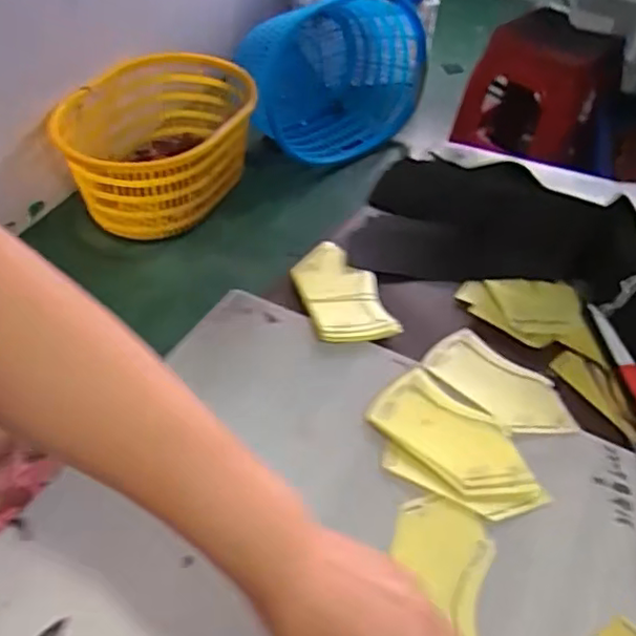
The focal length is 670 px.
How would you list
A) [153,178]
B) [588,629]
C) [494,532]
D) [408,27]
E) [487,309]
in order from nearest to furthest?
1. [588,629]
2. [494,532]
3. [487,309]
4. [153,178]
5. [408,27]

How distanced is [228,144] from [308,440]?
4.595ft

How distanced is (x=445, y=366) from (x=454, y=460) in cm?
10.6

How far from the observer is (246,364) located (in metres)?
0.637

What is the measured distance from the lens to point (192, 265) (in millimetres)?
1832

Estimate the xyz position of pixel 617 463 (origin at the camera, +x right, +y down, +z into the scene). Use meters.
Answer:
(0.255, 0.124, 0.566)

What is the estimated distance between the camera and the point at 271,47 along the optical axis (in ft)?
6.524

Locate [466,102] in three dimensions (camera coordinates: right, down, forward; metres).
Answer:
(0.456, -0.662, 2.043)

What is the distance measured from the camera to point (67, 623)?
0.458m

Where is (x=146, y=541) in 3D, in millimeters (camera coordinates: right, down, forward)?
(-129, 168, 501)

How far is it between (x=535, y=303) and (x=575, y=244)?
0.292 feet

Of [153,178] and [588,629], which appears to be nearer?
[588,629]

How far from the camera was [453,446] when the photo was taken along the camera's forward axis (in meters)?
0.565

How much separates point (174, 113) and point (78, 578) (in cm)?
184.5

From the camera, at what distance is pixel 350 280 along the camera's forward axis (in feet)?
2.335

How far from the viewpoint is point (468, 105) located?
80.79 inches

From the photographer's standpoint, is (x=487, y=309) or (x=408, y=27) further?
(x=408, y=27)

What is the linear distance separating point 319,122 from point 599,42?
906 millimetres

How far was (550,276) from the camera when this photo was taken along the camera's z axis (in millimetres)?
721

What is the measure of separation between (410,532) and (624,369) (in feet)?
0.887

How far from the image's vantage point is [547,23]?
169.2 centimetres

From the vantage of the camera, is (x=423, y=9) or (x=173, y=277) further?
(x=423, y=9)

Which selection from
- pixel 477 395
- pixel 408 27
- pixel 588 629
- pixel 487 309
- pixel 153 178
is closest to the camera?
pixel 588 629
